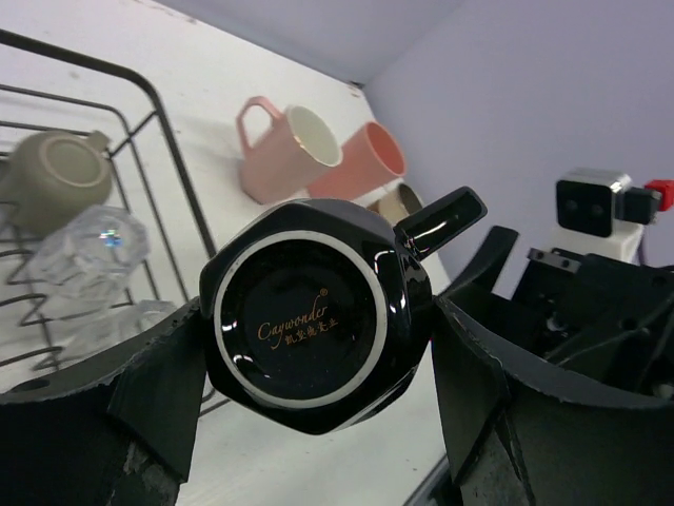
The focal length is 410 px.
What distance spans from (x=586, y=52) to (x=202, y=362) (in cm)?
86.1

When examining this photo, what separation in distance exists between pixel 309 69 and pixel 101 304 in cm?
63.3

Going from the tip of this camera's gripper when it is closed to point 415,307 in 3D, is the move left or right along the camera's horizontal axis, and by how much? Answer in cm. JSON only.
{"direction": "right", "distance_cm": 3.0}

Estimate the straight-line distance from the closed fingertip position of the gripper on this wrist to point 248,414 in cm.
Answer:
27.5

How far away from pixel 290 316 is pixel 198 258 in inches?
12.47

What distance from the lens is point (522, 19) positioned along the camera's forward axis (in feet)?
2.555

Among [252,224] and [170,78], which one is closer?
[252,224]

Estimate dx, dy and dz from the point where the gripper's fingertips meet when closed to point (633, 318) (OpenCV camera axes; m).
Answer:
(0.169, 0.010, 0.077)

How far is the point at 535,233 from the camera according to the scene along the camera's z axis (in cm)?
79.7

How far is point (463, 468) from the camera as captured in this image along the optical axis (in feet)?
0.315

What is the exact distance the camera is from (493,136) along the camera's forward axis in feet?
2.714

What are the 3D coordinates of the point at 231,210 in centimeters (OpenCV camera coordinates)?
(-13.0, -5.3, 47.5)

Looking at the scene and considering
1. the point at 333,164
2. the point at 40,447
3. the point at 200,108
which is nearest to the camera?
the point at 40,447

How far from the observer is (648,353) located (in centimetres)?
22.7

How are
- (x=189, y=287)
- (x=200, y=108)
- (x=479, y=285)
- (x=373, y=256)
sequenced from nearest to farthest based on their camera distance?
1. (x=373, y=256)
2. (x=479, y=285)
3. (x=189, y=287)
4. (x=200, y=108)

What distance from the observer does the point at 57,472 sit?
0.068 m

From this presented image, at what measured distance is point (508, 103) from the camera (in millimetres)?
807

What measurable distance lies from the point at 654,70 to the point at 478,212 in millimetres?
746

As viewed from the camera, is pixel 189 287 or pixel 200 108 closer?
pixel 189 287

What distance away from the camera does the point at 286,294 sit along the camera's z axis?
12.6 centimetres

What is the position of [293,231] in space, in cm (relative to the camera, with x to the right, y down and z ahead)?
(-1.5, -0.7, 12.3)

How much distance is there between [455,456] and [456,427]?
0.034 ft

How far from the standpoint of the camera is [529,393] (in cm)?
6.5

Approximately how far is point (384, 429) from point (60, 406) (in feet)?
1.613

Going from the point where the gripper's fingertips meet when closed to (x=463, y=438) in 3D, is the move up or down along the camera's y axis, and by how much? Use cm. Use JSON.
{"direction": "down", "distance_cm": 1.7}

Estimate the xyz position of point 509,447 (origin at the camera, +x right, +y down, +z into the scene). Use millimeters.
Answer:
(27, 31, 66)

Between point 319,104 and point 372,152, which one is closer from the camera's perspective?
point 372,152
